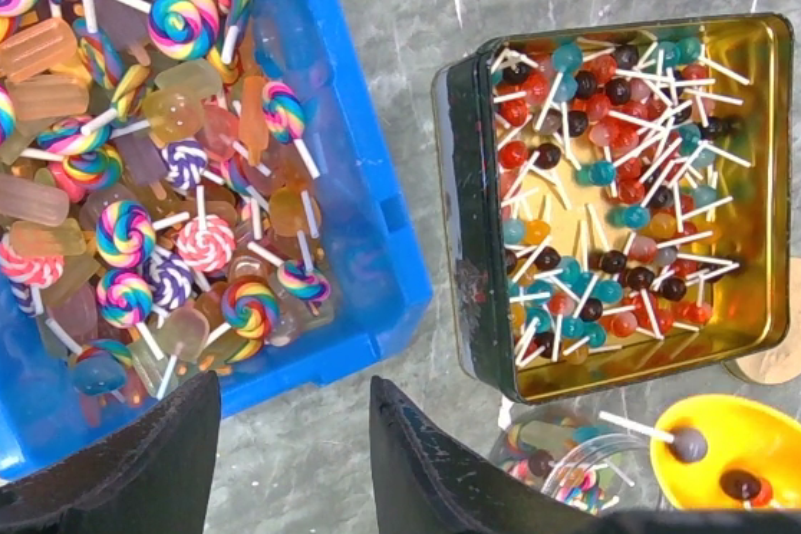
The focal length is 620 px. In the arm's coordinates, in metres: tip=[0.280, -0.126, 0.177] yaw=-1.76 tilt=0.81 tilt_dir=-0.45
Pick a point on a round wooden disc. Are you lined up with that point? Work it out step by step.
Round wooden disc: at (778, 363)
Spot straight below the gripper: (227, 323)
Offset right in the image ≈ 0.354 m
Offset up in the image ≈ -0.036 m
Image right, in the arm's axes = (cos(yaw), sin(yaw)) = (cos(-1.76), sin(-1.76)) = (-0.188, -0.982)
Image up, in the arm's axes = (-sin(yaw), cos(yaw)) = (0.982, -0.188)
Move = offset right × image right + offset up × image up = 0.354 × (-0.188, -0.982) + (-0.036) × (0.982, -0.188) = (-0.102, -0.341) m
New position = tip + move = (0.280, -0.126) + (-0.102, -0.341) = (0.178, -0.467) m
Distance to move = √((-0.102)² + (-0.341)²) = 0.356 m
Lined up (within 0.02 m)? 0.356 ≥ 0.02, so no
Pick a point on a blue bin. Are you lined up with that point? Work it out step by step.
Blue bin: at (9, 383)
Spot straight below the gripper: (227, 323)
Offset right in the image ≈ -0.078 m
Offset up in the image ≈ -0.010 m
Image right, in the arm's axes = (cos(yaw), sin(yaw)) = (cos(-1.76), sin(-1.76)) = (-0.188, -0.982)
Image up, in the arm's axes = (-sin(yaw), cos(yaw)) = (0.982, -0.188)
Move = offset right × image right + offset up × image up = -0.078 × (-0.188, -0.982) + (-0.010) × (0.982, -0.188) = (0.005, 0.078) m
New position = tip + move = (0.280, -0.126) + (0.005, 0.078) = (0.285, -0.048) m
Distance to move = √(0.005² + 0.078²) = 0.078 m
Lined up (within 0.02 m)? 0.078 ≥ 0.02, so no
